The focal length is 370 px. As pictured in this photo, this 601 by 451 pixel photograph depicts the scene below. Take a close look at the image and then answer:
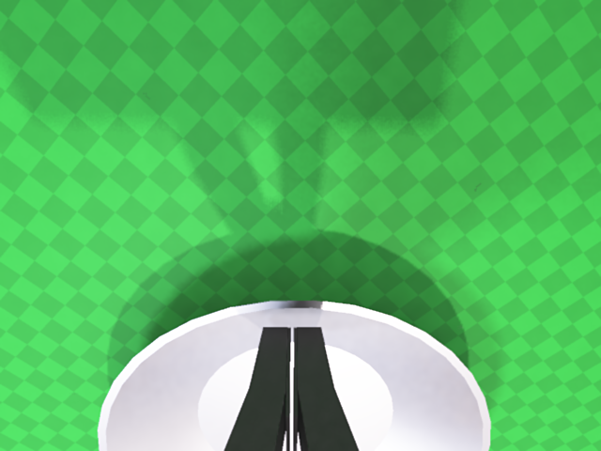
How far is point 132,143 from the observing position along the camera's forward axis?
126mm

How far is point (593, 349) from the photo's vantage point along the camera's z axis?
0.543ft

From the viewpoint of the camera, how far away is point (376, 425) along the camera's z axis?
0.581 ft

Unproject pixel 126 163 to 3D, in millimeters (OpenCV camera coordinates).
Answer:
(-60, -21, 129)

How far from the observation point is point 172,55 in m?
0.116

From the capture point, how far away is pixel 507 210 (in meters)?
0.138

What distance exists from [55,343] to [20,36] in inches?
4.68

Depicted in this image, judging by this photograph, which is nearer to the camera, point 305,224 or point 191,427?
point 305,224

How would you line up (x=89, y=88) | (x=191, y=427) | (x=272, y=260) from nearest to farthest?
1. (x=89, y=88)
2. (x=272, y=260)
3. (x=191, y=427)

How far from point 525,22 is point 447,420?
0.497 ft

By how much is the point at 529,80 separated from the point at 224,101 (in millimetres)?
98

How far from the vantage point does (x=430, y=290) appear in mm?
152

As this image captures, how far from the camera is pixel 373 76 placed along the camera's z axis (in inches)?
4.68

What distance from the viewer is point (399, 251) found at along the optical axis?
14.4cm

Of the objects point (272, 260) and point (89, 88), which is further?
point (272, 260)

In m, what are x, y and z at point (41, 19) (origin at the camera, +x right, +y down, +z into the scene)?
(-0.077, -0.061, 0.111)

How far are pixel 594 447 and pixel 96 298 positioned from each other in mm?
251
